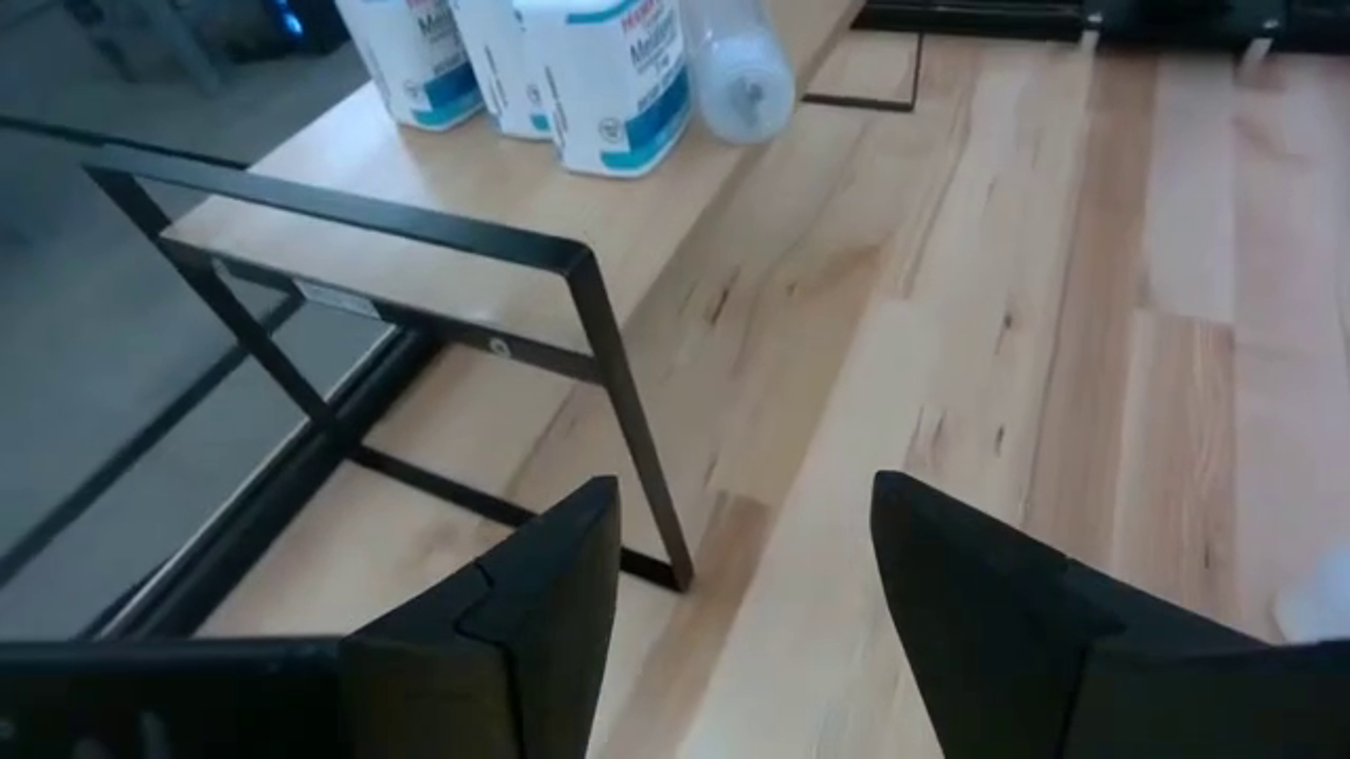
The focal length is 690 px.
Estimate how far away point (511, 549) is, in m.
0.08
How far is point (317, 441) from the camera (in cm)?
35.3
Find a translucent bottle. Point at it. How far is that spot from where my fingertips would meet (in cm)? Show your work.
Where the fingertips would meet: pixel (745, 506), depth ≈ 11.0 cm
Translucent bottle: pixel (739, 60), depth ≈ 21.8 cm
Forward = object depth - fingertip depth = 21.8 - 11.0 = 10.8 cm
Right of the fingertips ≈ 0.8 cm
Down from the fingertips ≈ -12.4 cm
Total distance = √(forward² + right² + down²) = √(10.8² + 0.8² + (-12.4)²) = 16.5 cm
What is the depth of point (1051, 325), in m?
0.35
